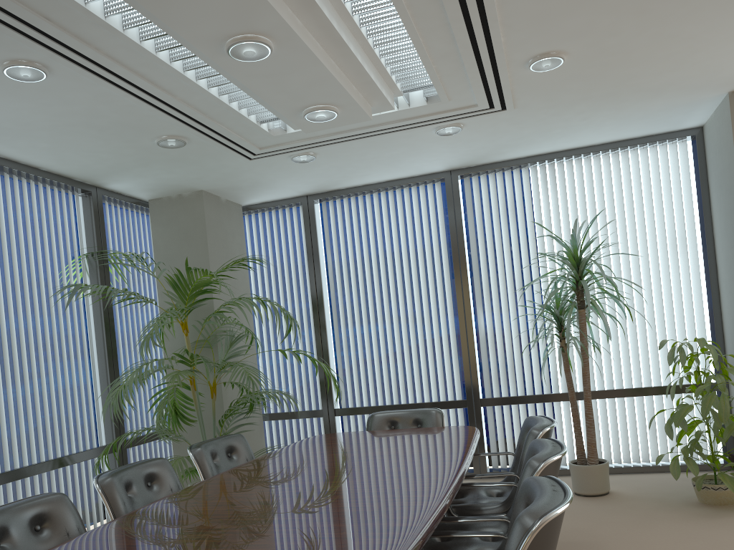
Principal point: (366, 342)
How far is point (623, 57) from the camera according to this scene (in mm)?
3932

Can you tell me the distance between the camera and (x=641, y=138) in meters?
5.70

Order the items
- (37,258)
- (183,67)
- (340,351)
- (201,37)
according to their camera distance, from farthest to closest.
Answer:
(340,351)
(37,258)
(183,67)
(201,37)

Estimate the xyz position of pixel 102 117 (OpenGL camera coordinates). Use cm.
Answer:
(-170, 145, -406)

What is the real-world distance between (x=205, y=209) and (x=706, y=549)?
492cm

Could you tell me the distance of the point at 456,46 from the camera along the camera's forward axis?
3.56 m

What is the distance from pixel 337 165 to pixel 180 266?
182 cm

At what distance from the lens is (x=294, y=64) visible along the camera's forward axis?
318 cm

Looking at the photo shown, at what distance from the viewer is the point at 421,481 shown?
9.79ft

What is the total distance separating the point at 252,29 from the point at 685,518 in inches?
161

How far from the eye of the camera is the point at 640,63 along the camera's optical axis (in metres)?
4.05

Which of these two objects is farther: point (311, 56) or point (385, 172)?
point (385, 172)

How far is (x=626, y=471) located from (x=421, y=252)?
9.36 feet

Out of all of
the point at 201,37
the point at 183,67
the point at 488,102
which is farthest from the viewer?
the point at 488,102

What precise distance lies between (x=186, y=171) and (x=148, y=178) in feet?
1.22

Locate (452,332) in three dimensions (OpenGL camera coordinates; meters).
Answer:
(0.86, 0.10, -6.34)

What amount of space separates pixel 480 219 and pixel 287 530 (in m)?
4.51

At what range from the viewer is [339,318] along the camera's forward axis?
6.72 metres

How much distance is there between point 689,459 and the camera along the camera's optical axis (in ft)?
15.1

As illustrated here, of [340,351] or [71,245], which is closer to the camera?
[71,245]

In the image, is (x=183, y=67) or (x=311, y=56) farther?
(x=183, y=67)

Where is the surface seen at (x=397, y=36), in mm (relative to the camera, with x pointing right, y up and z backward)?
(167, 1675, -3465)

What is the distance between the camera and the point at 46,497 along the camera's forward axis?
2999 millimetres
